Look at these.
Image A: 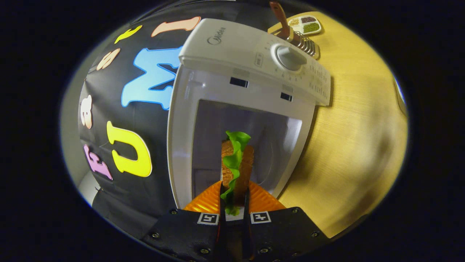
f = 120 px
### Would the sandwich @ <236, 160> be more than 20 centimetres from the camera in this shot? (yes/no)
No.

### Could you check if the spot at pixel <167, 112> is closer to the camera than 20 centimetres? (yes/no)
No.

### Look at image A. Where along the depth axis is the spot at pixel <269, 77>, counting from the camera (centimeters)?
Approximately 11 centimetres.

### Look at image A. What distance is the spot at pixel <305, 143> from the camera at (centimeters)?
Approximately 21 centimetres.

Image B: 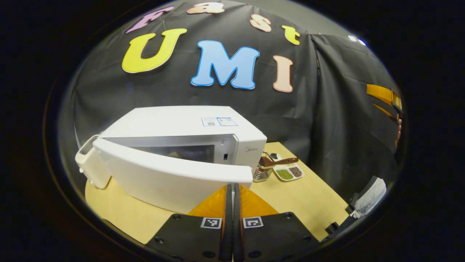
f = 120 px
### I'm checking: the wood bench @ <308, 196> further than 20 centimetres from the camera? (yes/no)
Yes.

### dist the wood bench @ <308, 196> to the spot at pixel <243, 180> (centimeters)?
Approximately 45 centimetres.

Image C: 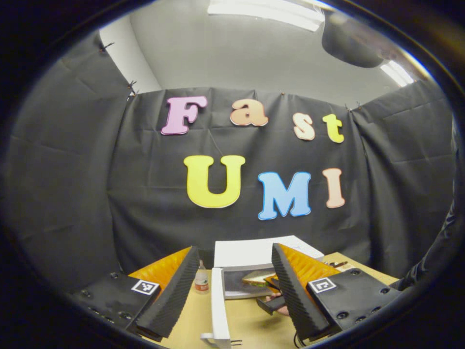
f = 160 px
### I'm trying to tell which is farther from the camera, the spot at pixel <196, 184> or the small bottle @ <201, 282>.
The spot at pixel <196, 184>.

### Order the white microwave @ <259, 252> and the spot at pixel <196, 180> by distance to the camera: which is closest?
The white microwave @ <259, 252>.

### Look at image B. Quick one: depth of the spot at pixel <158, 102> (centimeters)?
Approximately 48 centimetres.

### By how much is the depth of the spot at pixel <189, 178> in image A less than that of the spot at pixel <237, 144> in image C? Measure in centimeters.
78 centimetres.

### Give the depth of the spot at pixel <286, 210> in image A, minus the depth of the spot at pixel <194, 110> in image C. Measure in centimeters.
-89 centimetres.

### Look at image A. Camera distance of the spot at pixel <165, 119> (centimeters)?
Approximately 41 centimetres.

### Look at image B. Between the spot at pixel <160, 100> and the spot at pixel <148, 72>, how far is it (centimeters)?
Approximately 19 centimetres.

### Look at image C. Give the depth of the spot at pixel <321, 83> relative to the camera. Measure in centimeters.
Approximately 179 centimetres.

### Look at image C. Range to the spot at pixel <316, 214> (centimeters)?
Approximately 89 centimetres.

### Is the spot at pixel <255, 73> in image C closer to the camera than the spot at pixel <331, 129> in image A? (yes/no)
No.

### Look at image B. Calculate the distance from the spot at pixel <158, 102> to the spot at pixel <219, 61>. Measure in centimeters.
Approximately 38 centimetres.

